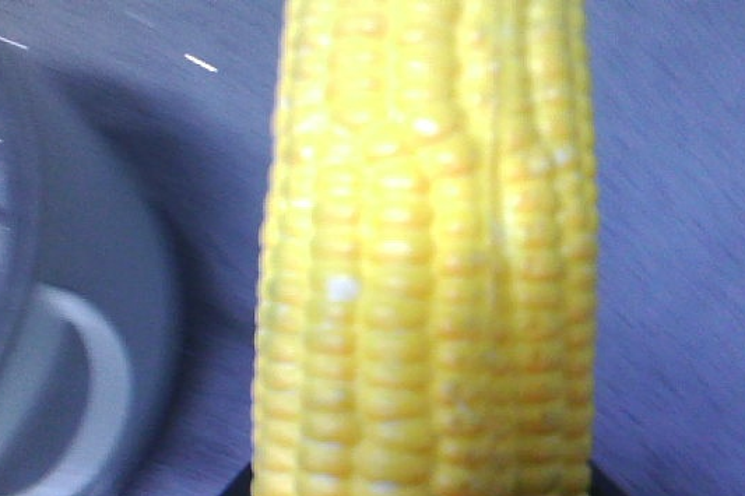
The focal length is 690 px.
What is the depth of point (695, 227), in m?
0.348
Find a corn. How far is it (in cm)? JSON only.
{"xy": [424, 380], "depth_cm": 7.8}
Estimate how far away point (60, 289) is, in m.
0.220
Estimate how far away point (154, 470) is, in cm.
32.3
